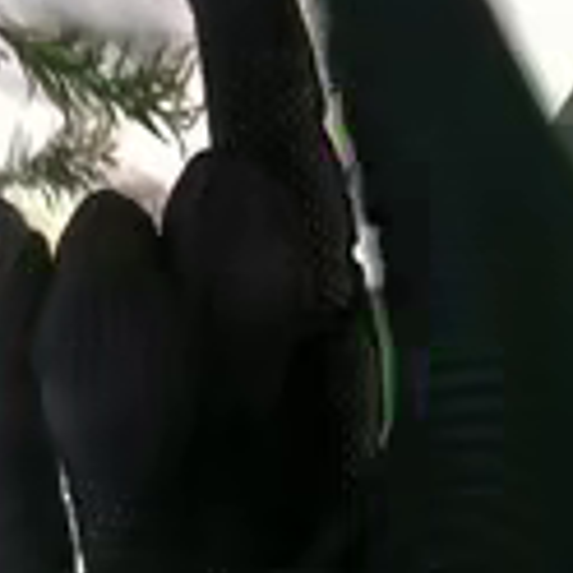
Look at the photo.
From where the picture was taken, pixel (57,103) is about 15.3 centimetres away.
Seen from the camera, pixel (191,25) lies at a depth of 14.2 centimetres.
Looking at pixel (566,34) and pixel (2,39), the camera sits closer to pixel (2,39).
Pixel (48,53) is at a depth of 14.3 centimetres.
Pixel (164,67) lies at roughly 15.3 centimetres from the camera.
Pixel (191,25) and pixel (2,39) are 5.4 centimetres apart.
In camera coordinates, pixel (25,99) has a depth of 15.8 centimetres.
